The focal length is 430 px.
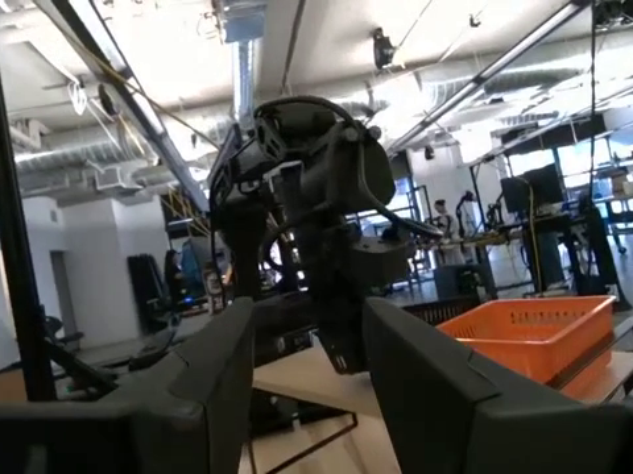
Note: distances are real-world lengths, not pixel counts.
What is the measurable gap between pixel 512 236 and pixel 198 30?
324.8 centimetres

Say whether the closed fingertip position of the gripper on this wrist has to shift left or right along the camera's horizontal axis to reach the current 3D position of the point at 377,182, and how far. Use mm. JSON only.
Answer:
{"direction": "right", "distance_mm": 50}

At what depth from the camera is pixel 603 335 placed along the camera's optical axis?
38.0 cm

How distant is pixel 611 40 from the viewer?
4314 millimetres

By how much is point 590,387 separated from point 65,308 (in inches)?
199.88

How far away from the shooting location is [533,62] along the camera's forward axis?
174.00 inches

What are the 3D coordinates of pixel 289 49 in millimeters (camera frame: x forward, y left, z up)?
(3613, 237, 1589)

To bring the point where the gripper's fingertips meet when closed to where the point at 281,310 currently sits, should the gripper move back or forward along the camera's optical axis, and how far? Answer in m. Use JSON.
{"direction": "forward", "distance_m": 0.268}

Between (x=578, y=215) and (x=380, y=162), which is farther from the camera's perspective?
(x=578, y=215)

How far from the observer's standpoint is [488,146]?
16.567 feet

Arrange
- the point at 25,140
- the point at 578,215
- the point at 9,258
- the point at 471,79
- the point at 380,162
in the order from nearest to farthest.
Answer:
the point at 380,162, the point at 9,258, the point at 25,140, the point at 578,215, the point at 471,79

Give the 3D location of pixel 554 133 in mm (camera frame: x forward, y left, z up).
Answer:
(4922, -2575, 1127)

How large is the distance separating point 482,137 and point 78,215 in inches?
184.29

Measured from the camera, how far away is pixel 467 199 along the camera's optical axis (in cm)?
497.9

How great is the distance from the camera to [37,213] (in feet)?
14.623

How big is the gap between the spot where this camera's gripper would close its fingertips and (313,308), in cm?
28.9

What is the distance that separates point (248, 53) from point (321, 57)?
943mm

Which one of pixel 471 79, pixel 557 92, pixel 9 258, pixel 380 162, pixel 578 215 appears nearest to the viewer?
pixel 380 162

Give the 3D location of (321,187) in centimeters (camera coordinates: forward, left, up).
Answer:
(36.6, -0.3, 4.2)

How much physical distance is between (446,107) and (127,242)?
383.6cm

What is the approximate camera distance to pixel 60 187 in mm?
4487

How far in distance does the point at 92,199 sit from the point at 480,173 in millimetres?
4417

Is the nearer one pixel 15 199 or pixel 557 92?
pixel 15 199

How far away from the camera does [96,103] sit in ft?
11.541

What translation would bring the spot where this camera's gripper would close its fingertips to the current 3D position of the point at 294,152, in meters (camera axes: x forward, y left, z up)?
(0.286, 0.020, 0.098)

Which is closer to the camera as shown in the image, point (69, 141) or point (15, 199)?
point (15, 199)

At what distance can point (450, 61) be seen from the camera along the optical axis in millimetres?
4424
